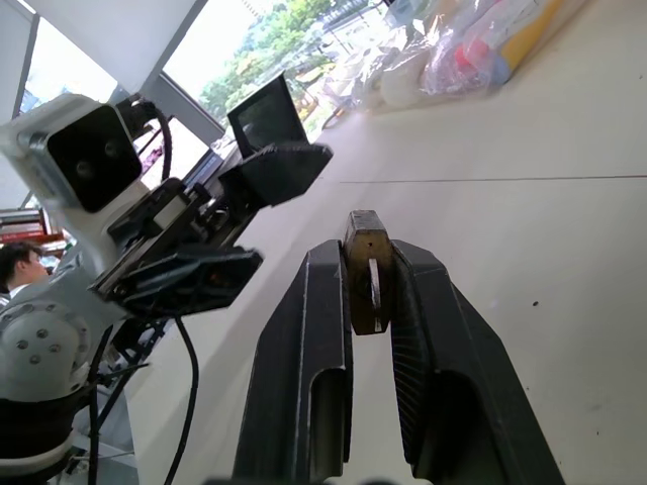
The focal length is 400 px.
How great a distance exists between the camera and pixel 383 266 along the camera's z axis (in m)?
0.089

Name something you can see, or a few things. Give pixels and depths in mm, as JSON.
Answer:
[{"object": "padlock", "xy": [366, 266], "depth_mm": 90}]

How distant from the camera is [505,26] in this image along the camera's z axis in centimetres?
34.7

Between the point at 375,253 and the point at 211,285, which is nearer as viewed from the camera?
the point at 375,253

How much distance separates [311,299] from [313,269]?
0.010 meters

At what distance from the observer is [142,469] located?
16.54 inches

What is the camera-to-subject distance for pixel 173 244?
0.646ft

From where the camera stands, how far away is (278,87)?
110.2cm

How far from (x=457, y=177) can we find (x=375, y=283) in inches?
10.99

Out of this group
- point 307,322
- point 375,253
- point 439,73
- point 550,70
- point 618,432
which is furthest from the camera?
point 439,73

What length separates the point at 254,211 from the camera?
0.222 metres

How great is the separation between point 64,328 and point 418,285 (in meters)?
0.230

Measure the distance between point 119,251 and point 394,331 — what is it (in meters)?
0.167

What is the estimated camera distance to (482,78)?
375mm

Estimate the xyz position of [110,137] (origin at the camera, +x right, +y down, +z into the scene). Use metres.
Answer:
(-0.102, -0.052, 0.195)

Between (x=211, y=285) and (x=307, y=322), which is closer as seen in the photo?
(x=307, y=322)

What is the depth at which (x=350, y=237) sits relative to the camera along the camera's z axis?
3.77 inches

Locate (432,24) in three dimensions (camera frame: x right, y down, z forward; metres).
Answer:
(0.140, -0.268, 0.485)
